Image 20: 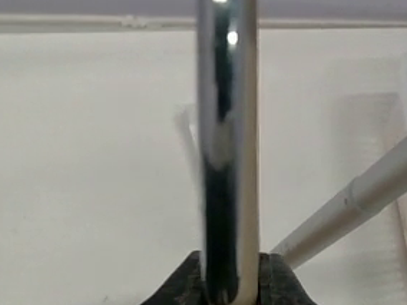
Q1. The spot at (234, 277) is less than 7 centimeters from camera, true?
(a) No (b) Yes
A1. a

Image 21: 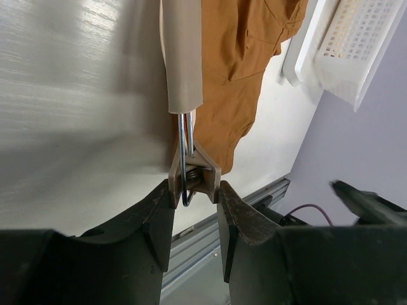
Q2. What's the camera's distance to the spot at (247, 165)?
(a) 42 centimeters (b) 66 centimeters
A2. a

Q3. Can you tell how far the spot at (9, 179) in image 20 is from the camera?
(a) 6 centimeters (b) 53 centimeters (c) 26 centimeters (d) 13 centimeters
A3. b

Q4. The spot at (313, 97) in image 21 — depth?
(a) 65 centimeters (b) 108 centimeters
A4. a

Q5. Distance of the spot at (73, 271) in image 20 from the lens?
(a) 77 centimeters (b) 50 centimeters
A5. b

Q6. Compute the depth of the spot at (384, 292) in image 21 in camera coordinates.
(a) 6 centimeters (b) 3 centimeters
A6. b

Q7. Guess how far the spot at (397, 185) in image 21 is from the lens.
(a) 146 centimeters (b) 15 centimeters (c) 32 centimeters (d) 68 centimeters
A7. d

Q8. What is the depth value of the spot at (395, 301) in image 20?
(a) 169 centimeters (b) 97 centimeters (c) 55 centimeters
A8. c

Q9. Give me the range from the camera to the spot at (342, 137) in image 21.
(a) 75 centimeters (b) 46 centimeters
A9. a

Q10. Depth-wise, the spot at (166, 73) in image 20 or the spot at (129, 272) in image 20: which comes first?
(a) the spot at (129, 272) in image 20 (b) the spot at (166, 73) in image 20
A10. a

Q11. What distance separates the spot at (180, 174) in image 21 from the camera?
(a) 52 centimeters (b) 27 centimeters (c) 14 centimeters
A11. c

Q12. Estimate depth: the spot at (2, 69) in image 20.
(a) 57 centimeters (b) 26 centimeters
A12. a

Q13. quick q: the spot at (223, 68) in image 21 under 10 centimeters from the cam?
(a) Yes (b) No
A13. b

